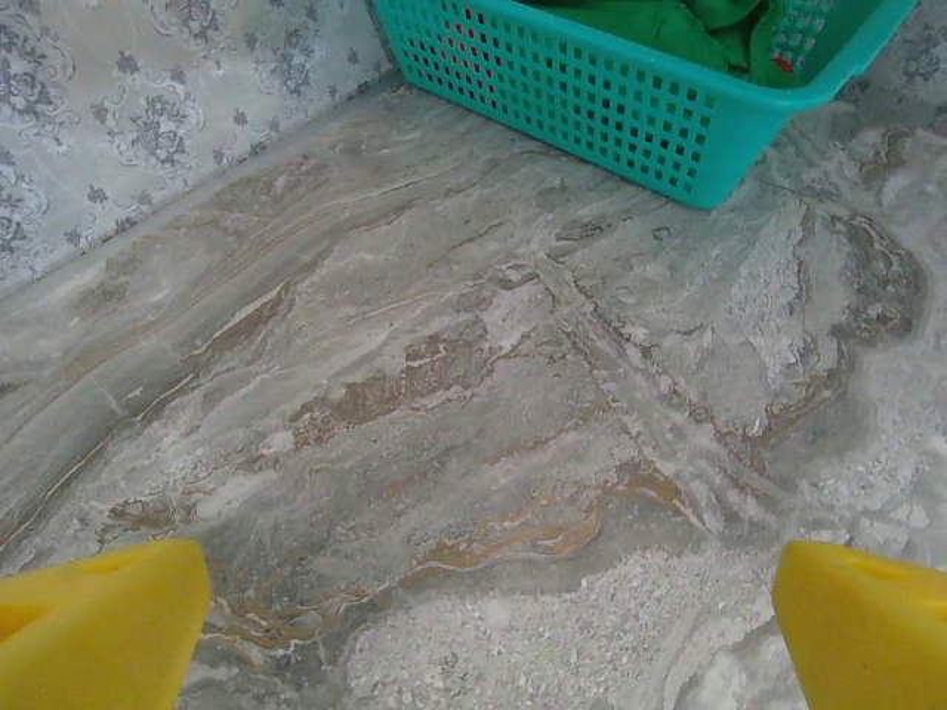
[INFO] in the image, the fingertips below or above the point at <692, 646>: above
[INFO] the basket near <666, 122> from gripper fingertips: 325 mm
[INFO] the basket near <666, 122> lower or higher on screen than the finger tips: higher
